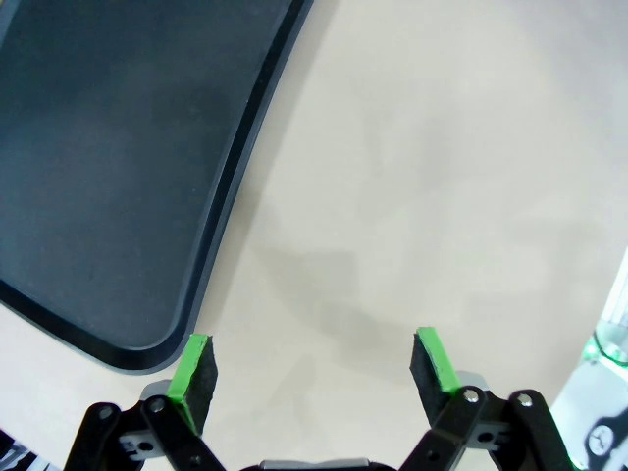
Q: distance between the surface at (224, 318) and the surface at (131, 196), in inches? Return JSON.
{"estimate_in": 3.9}

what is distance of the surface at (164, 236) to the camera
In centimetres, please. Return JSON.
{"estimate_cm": 20.8}

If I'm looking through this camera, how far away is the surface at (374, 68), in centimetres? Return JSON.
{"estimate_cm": 19.2}

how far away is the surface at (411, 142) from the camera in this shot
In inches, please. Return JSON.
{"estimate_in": 7.9}

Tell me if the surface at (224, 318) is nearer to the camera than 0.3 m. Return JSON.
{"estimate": true}

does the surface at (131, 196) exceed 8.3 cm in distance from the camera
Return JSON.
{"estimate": true}

